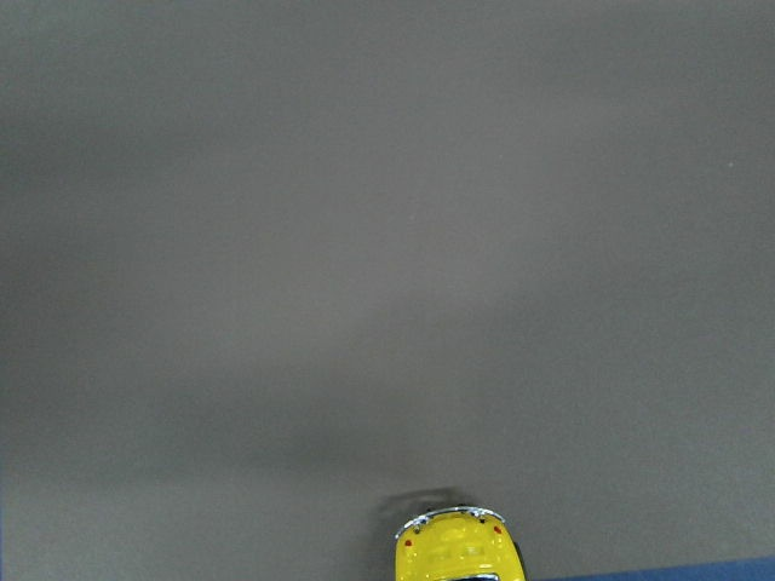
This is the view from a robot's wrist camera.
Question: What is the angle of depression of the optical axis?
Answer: 82 degrees.

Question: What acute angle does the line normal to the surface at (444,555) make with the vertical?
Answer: 47 degrees.

